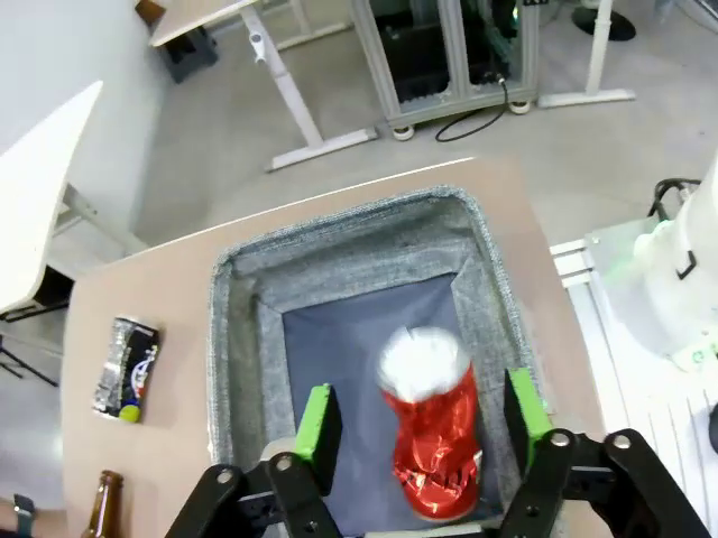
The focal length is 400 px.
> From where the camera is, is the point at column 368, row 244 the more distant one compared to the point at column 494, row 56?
no
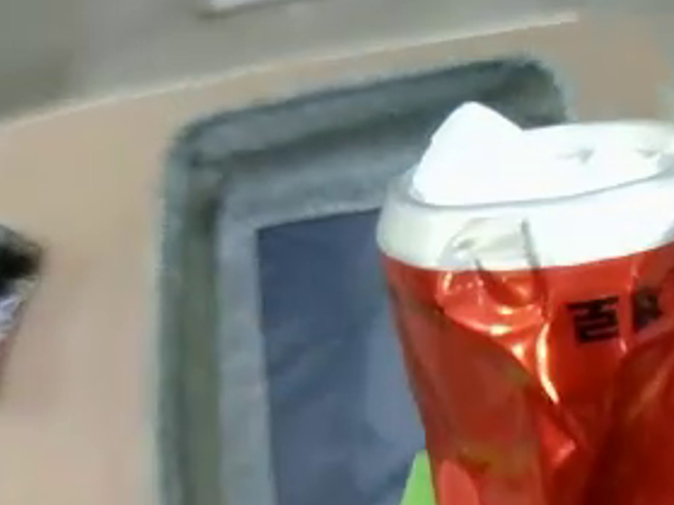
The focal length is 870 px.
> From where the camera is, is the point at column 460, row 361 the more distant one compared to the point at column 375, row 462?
no
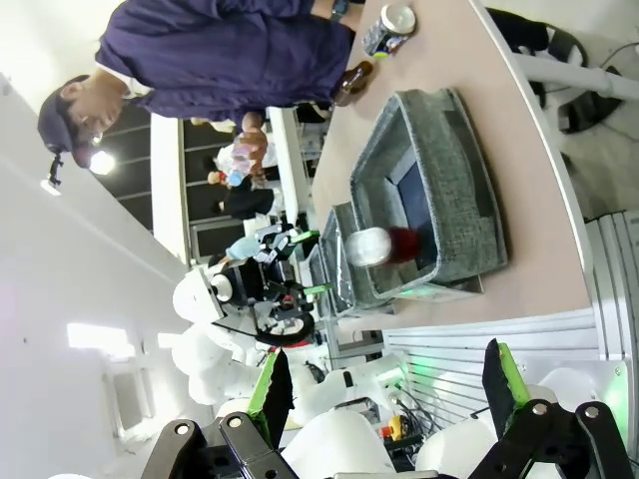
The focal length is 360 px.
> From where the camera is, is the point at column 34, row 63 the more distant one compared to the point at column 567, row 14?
yes
